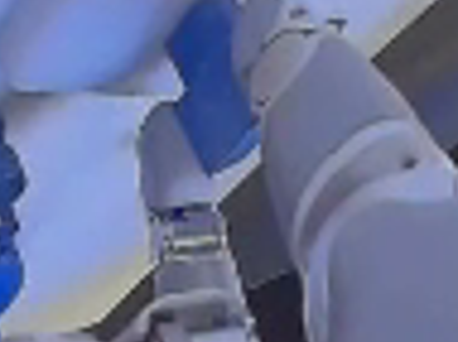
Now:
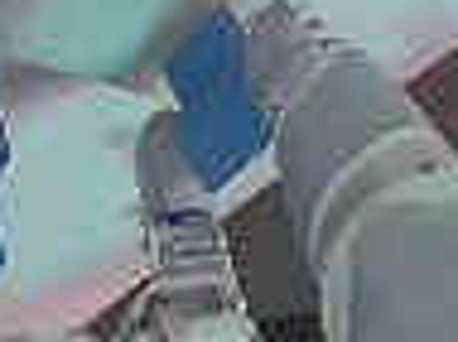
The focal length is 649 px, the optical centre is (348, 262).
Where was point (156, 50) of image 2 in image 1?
[154, 46]
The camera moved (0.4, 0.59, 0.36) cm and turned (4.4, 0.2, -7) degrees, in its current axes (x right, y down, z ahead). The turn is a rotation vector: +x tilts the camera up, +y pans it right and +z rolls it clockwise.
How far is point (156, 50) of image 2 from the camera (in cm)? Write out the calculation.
Same point in image 1: (154, 46)
Lens distortion: too large to triangulate
Depth ~ 13.8 cm
